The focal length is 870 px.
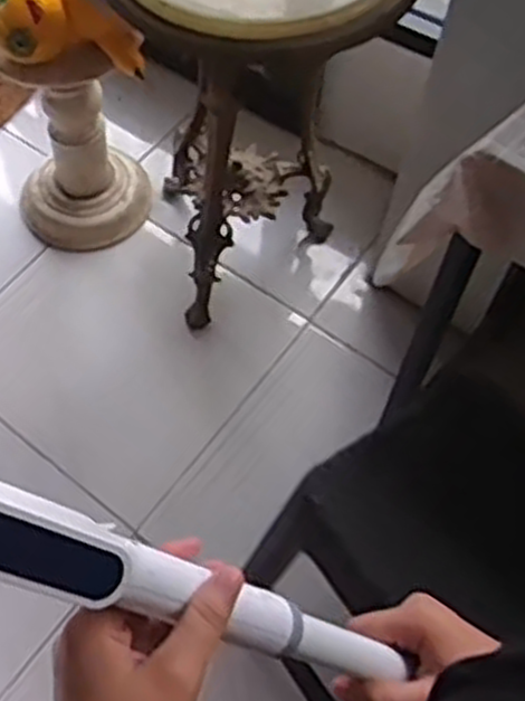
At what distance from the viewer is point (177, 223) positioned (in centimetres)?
170.5

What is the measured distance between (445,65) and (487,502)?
736 millimetres

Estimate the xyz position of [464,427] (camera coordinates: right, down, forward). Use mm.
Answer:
(224, 82, 1060)

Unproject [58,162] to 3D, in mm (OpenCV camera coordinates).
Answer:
(-385, -355, 1583)

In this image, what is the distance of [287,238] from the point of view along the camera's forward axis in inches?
68.98

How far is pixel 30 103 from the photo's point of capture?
171.5cm

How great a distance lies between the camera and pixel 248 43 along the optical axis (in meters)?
1.026

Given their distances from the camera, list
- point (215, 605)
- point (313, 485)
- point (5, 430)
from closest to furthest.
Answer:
point (215, 605), point (313, 485), point (5, 430)

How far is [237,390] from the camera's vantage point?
157.9cm

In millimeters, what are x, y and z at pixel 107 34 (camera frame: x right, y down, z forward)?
(-227, -469, 1225)

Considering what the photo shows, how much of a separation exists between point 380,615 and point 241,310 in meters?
1.124

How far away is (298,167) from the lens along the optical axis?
4.964 ft

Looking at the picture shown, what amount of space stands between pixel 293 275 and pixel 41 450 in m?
0.628

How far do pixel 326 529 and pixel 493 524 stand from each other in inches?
7.48

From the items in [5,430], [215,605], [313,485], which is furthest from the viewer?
[5,430]

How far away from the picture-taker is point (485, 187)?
2.797ft

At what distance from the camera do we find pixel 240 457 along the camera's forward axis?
1525 millimetres

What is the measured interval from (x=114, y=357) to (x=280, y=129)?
22.51 inches

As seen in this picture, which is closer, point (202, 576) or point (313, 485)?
point (202, 576)

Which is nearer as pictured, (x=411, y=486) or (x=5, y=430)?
(x=411, y=486)

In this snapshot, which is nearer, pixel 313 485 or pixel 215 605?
pixel 215 605

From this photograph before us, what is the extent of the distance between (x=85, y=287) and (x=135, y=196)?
23.3 cm

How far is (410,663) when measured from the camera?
540 mm
